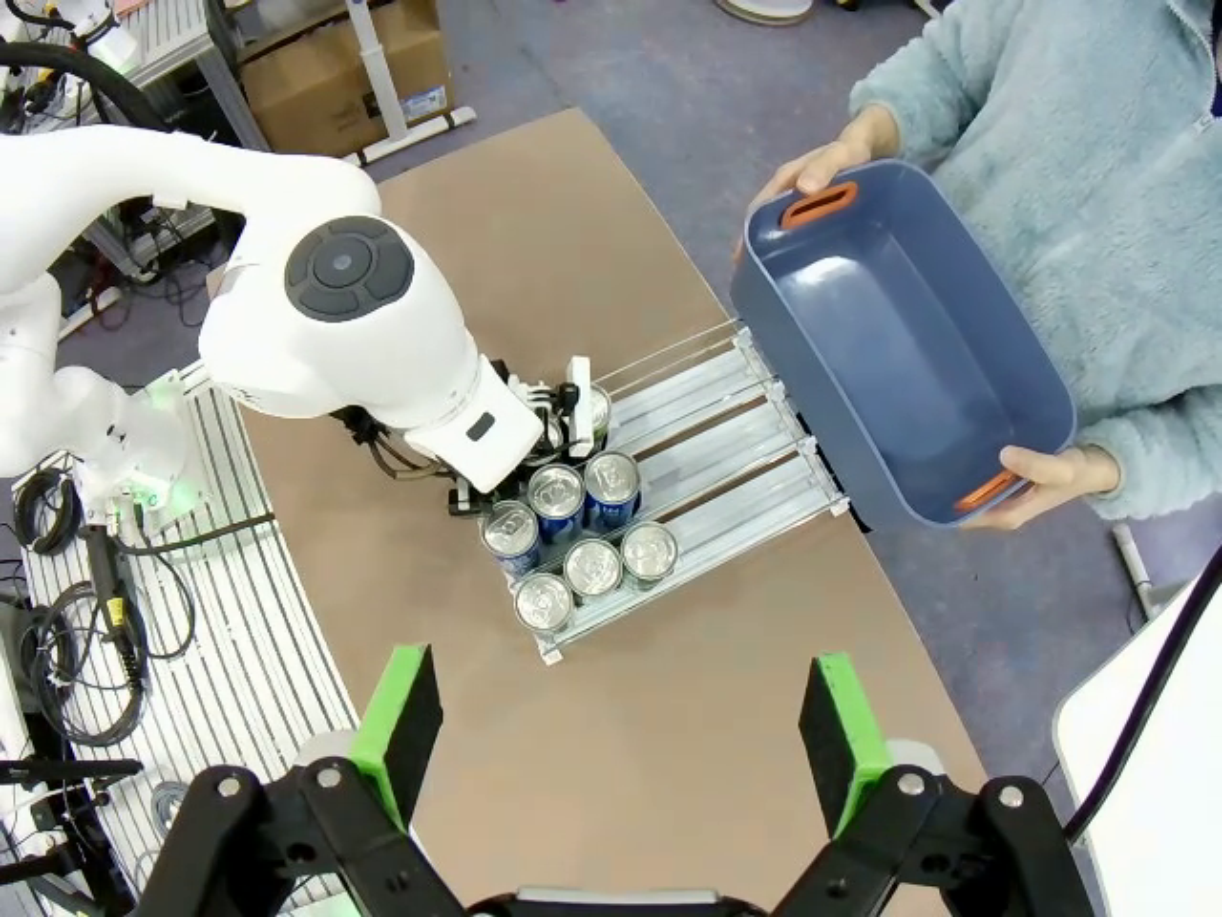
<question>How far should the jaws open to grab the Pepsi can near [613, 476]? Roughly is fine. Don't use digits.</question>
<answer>forty-six millimetres</answer>
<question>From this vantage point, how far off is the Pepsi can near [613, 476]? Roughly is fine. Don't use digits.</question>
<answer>six hundred twenty millimetres</answer>
